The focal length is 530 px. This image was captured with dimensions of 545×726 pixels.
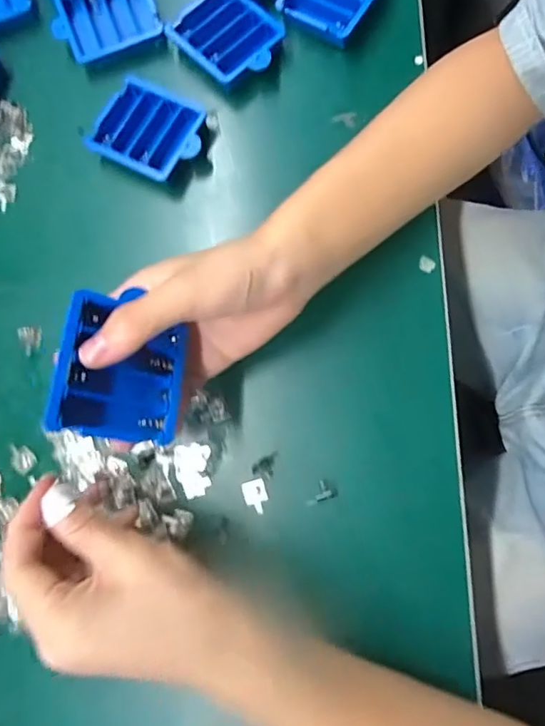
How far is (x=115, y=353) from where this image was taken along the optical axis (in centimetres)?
26.4

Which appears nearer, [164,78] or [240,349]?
[240,349]

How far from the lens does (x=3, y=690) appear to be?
0.369 metres

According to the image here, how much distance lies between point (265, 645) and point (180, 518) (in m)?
0.106

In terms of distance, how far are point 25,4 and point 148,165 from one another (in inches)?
6.88

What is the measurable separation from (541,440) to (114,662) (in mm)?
370

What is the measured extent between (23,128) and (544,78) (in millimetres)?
381

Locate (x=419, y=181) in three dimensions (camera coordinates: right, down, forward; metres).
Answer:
(0.093, -0.117, 0.314)

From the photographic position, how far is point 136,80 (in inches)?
15.26

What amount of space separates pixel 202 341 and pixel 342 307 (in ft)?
0.367

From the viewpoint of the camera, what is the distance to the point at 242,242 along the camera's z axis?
297mm

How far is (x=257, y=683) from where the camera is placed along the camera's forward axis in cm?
28.6

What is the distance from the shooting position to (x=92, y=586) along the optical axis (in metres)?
0.283

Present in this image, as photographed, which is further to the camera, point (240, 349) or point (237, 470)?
point (237, 470)

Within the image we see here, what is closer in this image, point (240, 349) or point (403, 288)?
point (240, 349)

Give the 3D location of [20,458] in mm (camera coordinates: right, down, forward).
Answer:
(-166, 58, 386)

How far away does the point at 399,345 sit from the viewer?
1.238 feet

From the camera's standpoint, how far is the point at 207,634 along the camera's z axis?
0.928ft

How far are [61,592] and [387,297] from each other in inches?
10.23

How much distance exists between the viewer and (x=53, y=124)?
0.421 metres

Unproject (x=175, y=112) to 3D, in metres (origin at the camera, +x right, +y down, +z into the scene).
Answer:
(-0.070, -0.190, 0.383)
